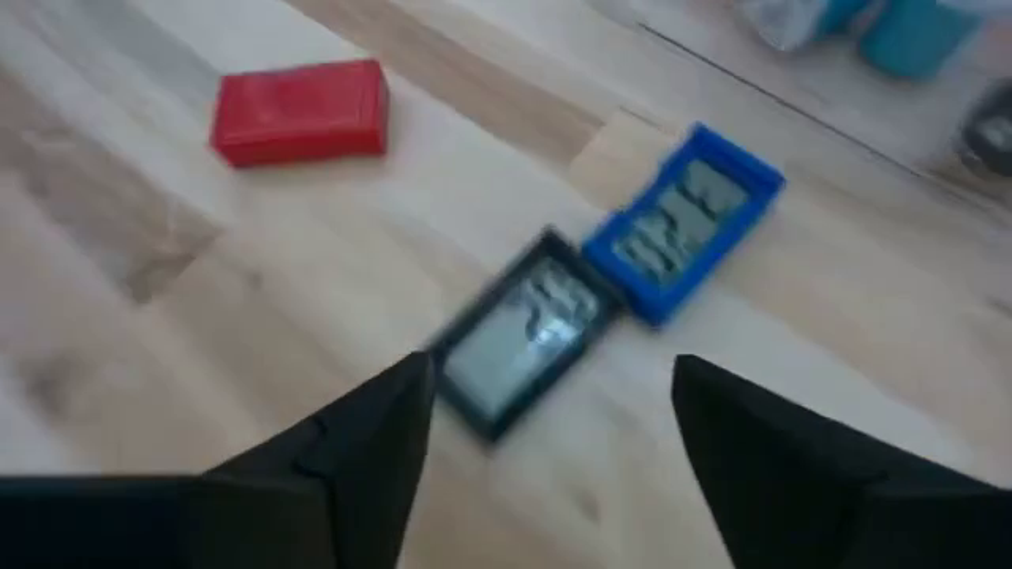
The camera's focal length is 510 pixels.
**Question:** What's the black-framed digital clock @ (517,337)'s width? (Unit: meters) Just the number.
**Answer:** 0.04

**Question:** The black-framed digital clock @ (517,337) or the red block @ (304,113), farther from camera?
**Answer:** red block

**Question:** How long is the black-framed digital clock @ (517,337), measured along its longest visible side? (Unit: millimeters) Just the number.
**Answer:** 60

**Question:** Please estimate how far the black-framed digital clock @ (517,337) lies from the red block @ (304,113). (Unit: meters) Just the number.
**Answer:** 0.12

